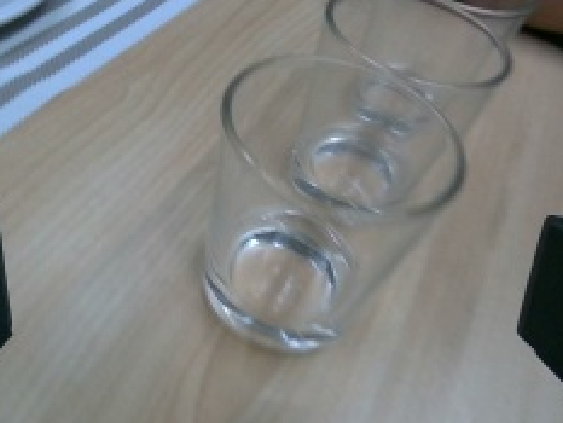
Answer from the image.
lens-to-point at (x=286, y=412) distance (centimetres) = 18.5
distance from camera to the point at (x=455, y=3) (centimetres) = 23.9
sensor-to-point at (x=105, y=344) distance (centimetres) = 18.3
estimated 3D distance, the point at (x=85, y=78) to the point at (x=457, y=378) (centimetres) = 23.4
